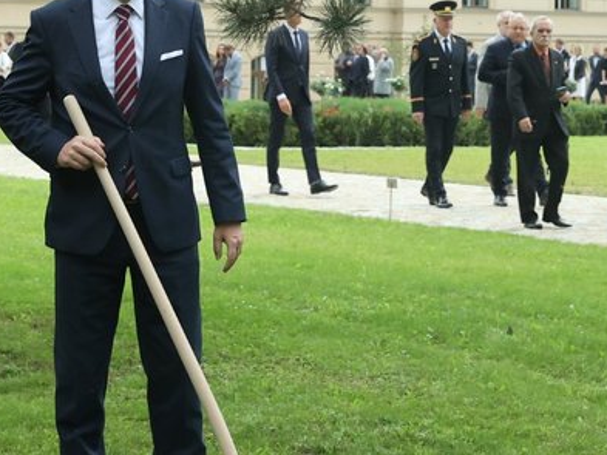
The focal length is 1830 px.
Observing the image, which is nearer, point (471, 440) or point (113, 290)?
point (113, 290)

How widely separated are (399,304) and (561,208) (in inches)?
282

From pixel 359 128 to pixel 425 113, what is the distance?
10943 millimetres

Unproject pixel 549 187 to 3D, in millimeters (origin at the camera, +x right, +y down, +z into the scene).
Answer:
(2072, -338, 15353)

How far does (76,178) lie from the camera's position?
210 inches

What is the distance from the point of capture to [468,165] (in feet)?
76.7

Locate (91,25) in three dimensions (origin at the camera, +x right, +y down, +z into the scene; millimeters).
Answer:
(-620, -594, 5359)

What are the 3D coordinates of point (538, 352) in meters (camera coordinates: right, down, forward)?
(1.13, 0.60, 8.76)

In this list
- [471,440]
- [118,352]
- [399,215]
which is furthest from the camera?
[399,215]

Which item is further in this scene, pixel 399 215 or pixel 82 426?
pixel 399 215

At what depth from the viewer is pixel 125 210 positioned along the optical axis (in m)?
5.16

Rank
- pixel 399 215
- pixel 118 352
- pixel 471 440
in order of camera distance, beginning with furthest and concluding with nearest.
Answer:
pixel 399 215 > pixel 118 352 > pixel 471 440

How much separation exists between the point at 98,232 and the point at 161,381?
0.51 meters

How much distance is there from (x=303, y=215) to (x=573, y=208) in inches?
112

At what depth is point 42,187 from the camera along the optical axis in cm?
1827

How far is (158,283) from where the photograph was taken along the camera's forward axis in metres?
5.19

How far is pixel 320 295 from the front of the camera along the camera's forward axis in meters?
10.6

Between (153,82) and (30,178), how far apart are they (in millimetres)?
14510

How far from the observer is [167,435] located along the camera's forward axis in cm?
551

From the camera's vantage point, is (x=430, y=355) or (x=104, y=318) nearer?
(x=104, y=318)

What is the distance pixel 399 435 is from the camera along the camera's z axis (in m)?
6.97

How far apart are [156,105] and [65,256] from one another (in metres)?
0.52

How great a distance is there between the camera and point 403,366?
27.6ft
